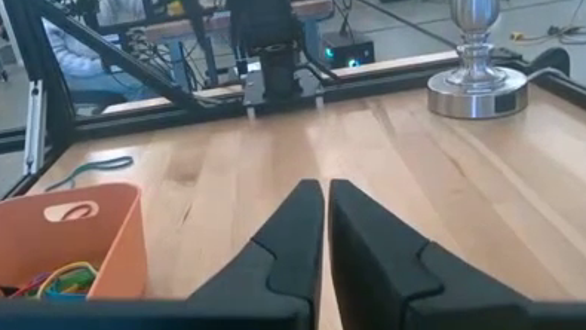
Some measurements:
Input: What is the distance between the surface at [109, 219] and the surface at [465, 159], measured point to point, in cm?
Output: Roughly 37.2cm
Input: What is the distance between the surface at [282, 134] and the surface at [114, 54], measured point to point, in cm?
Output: Roughly 28.3cm
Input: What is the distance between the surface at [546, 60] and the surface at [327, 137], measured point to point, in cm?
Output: Roughly 37.2cm
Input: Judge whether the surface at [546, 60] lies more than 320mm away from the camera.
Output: Yes
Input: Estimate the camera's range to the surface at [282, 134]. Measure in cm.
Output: Roughly 68.3cm
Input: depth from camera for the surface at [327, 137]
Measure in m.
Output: Roughly 0.648m
